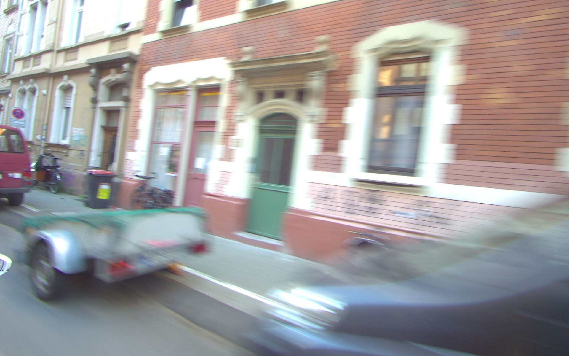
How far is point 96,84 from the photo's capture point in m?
10.1

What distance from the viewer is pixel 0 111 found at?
15.5 meters

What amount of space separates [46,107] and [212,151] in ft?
29.7

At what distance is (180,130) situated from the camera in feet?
28.4

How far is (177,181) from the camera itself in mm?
7857

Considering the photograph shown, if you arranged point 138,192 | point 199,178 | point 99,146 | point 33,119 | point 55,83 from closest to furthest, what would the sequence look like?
1. point 199,178
2. point 138,192
3. point 99,146
4. point 55,83
5. point 33,119

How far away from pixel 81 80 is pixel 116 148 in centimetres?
373

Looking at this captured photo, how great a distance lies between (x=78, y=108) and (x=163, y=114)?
4319 mm

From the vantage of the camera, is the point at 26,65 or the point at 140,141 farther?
the point at 26,65

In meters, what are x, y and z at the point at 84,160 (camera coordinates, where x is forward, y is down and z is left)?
(10.33, -0.85, 7.10)

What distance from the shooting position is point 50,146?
38.3 ft

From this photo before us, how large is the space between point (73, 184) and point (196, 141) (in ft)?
18.7

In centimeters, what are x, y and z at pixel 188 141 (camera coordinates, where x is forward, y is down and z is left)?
(795, -116, 264)

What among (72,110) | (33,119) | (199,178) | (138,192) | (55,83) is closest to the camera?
(199,178)

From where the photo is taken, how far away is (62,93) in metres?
11.8

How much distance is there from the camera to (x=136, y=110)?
29.3ft

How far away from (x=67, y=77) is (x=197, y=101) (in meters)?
7.11

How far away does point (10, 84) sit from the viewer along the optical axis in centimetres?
1421

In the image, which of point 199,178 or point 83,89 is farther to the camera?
point 83,89

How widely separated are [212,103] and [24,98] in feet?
39.4

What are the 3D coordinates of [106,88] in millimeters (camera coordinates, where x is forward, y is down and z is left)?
(10191, -3254, 6246)

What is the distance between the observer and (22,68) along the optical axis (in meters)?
13.5

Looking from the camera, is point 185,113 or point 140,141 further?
point 140,141
